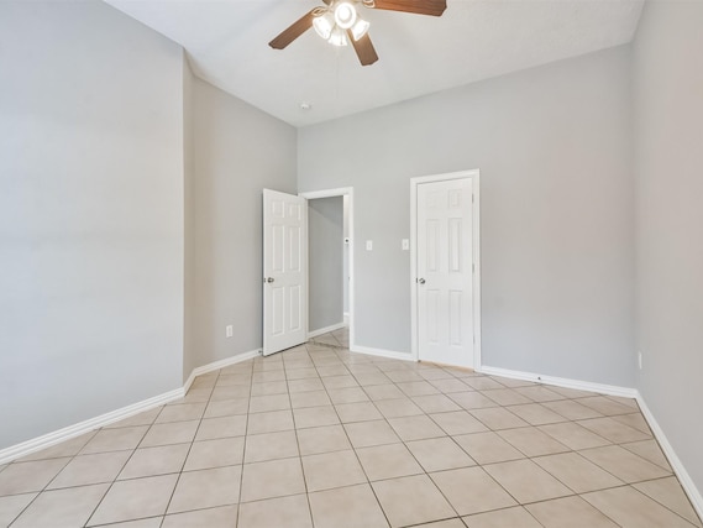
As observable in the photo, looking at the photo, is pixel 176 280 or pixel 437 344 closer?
pixel 176 280

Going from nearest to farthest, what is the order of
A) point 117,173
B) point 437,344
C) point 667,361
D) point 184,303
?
point 667,361
point 117,173
point 184,303
point 437,344

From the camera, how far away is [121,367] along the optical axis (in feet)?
7.53

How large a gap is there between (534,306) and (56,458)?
12.1 feet

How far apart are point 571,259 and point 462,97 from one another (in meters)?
1.90

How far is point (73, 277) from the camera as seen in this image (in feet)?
6.73

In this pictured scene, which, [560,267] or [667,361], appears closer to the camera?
[667,361]

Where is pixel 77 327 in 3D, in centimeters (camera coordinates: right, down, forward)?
(-182, 42, 207)

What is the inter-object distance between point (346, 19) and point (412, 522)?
2.61 metres

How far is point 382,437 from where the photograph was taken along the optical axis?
2.08m

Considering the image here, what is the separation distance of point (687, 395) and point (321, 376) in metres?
2.52

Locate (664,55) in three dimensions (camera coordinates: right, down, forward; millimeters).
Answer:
(1826, -1220, 1924)

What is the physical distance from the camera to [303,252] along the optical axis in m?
4.30

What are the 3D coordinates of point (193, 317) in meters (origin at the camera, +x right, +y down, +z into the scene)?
(-1.51, 0.51, 3.01)

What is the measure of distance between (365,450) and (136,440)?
1.47m

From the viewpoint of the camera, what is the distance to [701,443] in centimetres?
147

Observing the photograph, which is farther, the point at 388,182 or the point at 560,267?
the point at 388,182

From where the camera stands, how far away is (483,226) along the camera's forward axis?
10.5 feet

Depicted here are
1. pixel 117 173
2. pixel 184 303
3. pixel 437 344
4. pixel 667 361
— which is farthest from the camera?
pixel 437 344

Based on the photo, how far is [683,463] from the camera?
5.45 feet

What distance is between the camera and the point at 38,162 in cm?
191

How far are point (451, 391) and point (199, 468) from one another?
2.01 metres

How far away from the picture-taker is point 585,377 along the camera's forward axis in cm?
282
